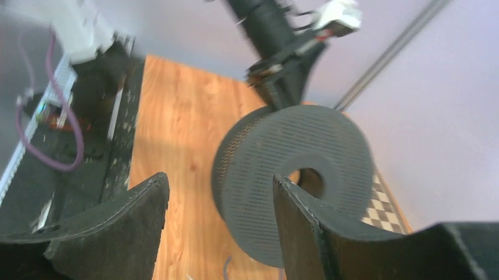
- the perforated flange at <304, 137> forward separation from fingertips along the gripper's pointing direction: 115 mm.
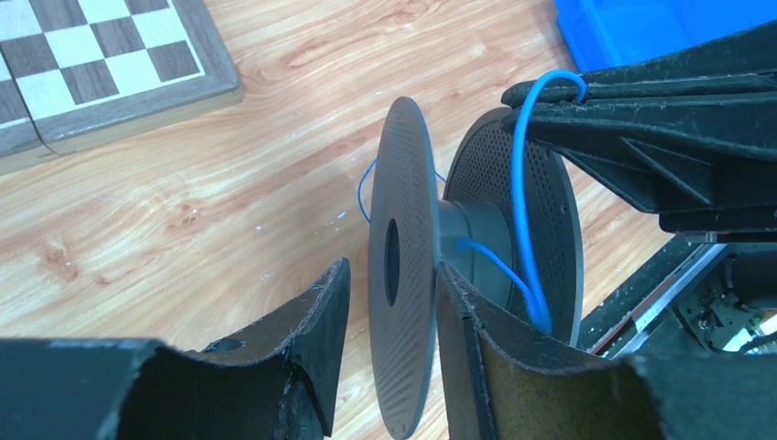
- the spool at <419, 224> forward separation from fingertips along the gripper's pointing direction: 30 mm.
